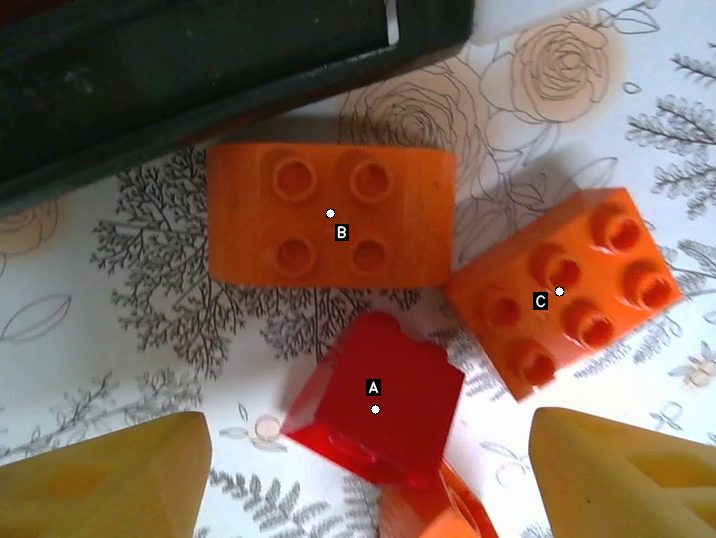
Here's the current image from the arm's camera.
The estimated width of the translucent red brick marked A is 37 millimeters.
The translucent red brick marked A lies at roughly 101 millimeters from the camera.
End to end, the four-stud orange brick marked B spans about 58 millimeters.
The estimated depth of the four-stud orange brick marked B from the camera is 96 millimeters.
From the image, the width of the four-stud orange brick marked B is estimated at 31 millimeters.
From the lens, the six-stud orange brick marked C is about 100 millimeters away.
